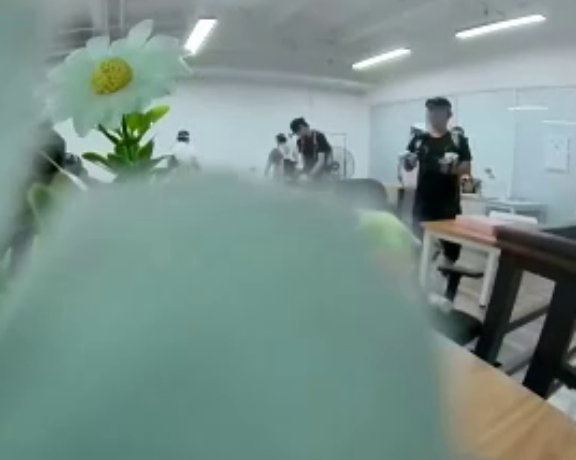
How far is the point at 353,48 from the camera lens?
5.94 metres

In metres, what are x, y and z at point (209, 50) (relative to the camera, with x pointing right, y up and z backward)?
(-1.179, 3.054, -5.107)

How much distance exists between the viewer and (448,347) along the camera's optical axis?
68.7 centimetres

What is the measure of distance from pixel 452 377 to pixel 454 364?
5.2cm

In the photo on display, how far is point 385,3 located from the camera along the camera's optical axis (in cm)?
449.6

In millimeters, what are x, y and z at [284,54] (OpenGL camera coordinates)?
(49, 3083, -5573)

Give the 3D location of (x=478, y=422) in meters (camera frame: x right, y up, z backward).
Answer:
(0.324, -0.293, -0.463)

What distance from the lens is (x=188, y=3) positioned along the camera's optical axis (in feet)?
13.49

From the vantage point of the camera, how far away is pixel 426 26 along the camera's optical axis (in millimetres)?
5000

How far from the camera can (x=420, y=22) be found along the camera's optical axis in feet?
16.12

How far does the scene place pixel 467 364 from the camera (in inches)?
24.62

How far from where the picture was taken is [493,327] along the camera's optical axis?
28.08 inches

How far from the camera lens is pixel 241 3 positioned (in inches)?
170.48
